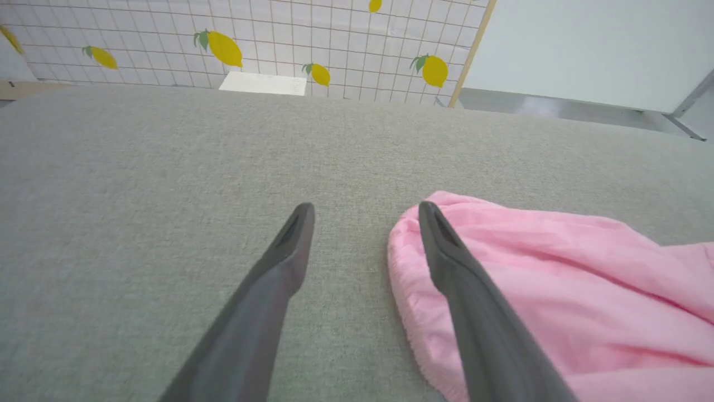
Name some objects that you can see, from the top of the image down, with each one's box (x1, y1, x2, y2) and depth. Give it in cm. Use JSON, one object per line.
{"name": "white board", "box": [464, 0, 714, 113], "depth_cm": 94.2}
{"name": "lemon print tablecloth", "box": [0, 0, 488, 106], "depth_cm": 74.7}
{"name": "white board", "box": [219, 71, 307, 96], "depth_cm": 74.0}

